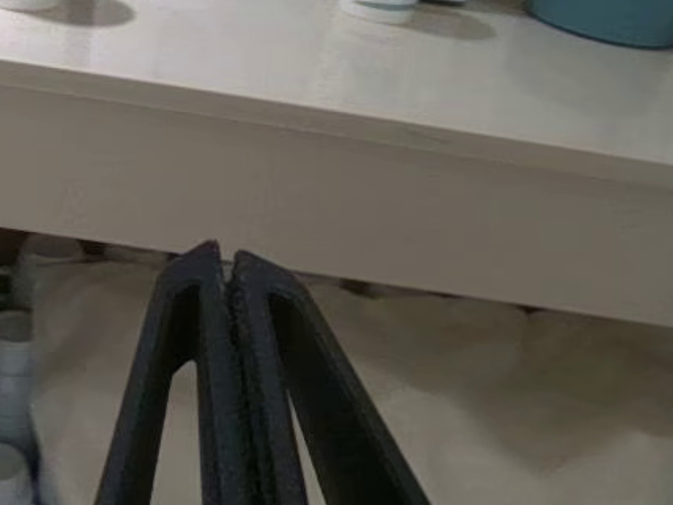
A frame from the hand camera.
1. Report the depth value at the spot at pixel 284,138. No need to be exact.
58 centimeters.
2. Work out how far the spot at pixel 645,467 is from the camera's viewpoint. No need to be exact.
Roughly 87 centimeters.
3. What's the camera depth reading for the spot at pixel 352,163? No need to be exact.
The spot at pixel 352,163 sits about 59 centimeters away.
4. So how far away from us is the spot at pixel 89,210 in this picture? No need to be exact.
The camera is 59 centimeters from the spot at pixel 89,210.
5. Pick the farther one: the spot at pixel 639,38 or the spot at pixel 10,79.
The spot at pixel 639,38, by depth.
